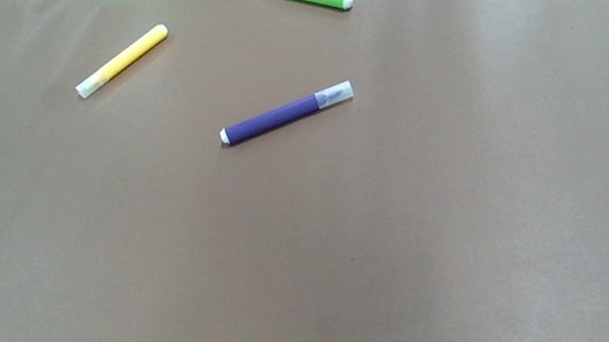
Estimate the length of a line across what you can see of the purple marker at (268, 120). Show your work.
Actual size ~ 13.2 cm
Endpoints: (220, 139), (351, 89)
Apparent size = sqrt((351 - 220)**2 + (139 - 89)**2) = 140 px
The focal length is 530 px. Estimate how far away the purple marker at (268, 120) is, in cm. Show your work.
Depth = focal length * actual size / apparent size = 530 * 13.2 / 140 = 50.0 cm
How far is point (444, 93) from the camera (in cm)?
47.6
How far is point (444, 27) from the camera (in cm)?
53.0
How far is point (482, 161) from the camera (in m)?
0.420
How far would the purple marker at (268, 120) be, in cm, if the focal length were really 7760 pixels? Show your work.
Depth = focal length * actual size / apparent size = 7760 * 13.2 / 140 = 731.7 cm
